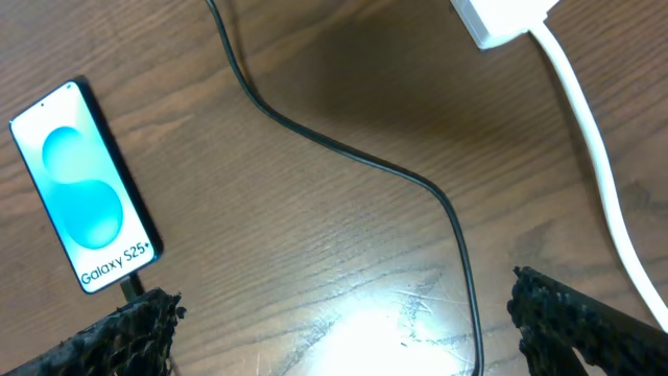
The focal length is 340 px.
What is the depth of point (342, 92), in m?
0.239
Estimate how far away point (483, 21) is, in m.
0.201
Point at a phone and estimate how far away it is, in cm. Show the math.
Pixel: (70, 153)
Edge pixels: (43, 98), (126, 274)
Size in the image = √((126 - 43)² + (274 - 98)²) = 195 px
True size ≈ 15.3 cm
Depth = focal length · true size / size in the image = 340 · 15.3 / 195 = 26.7 cm
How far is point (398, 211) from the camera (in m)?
0.233
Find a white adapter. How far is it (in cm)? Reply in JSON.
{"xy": [497, 20], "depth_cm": 20.0}
